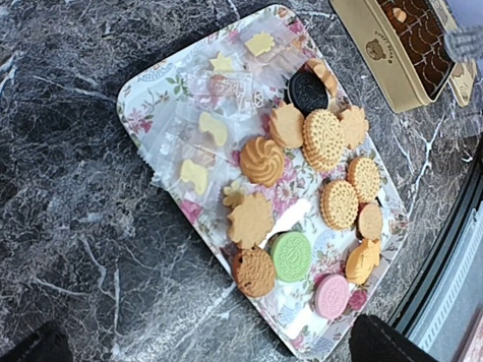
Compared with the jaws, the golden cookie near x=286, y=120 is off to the right.
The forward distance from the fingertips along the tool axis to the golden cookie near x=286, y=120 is 0.214 meters.
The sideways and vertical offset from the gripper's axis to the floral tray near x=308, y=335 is 0.094 meters to the right and 0.179 meters down.
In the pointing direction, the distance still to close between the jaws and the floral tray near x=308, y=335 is 0.133 meters.
